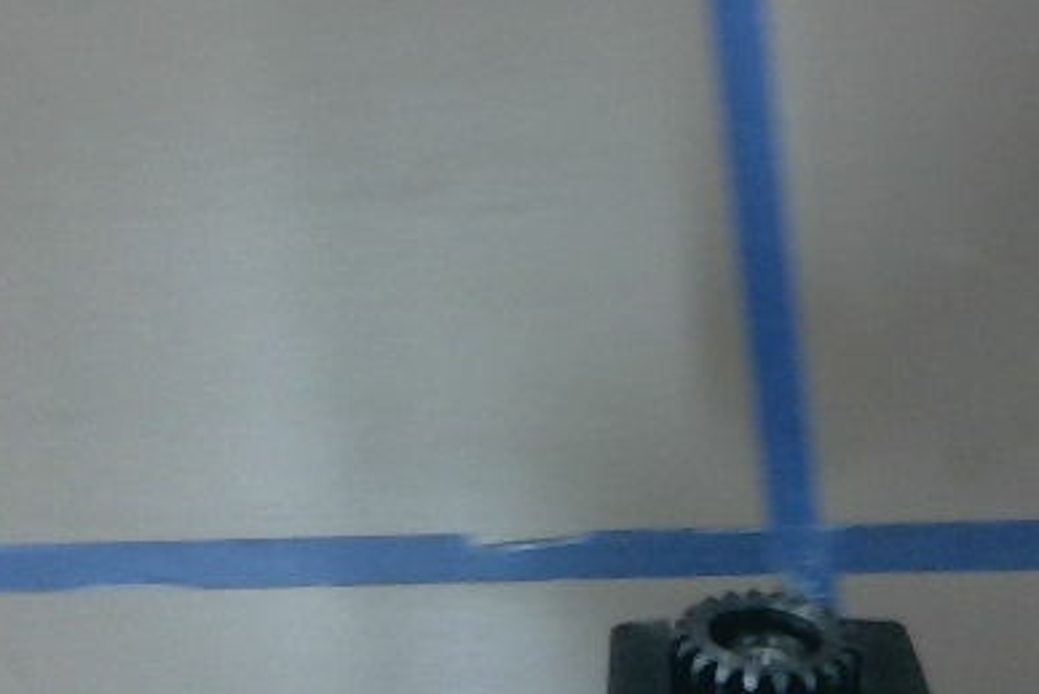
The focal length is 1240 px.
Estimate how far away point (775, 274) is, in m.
0.231
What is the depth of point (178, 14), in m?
0.233
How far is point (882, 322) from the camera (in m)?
0.231
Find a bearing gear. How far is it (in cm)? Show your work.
Position in the image: (761, 681)
Opposite edges: (673, 681), (860, 681)
Apparent size = 860 - 673 = 187 px
Actual size ≈ 2.2 cm
Depth = focal length × actual size / apparent size = 1240 × 2.2 / 187 = 14.6 cm
